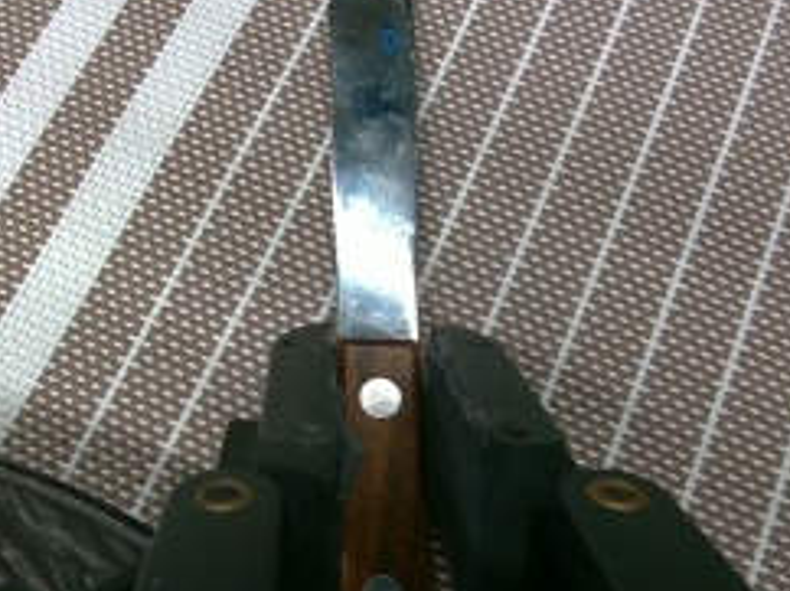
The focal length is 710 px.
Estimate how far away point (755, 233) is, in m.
0.118
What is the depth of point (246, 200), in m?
0.122
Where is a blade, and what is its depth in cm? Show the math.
Location: (373, 37)
Opposite edges: (333, 146), (414, 144)
Size in the image = sqrt((414 - 333)^2 + (146 - 144)^2) = 81 px
Actual size: about 1.1 cm
Distance from the camera = focal length * actual size / size in the image = 710 * 1.1 / 81 = 9.6 cm
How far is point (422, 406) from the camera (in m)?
0.088
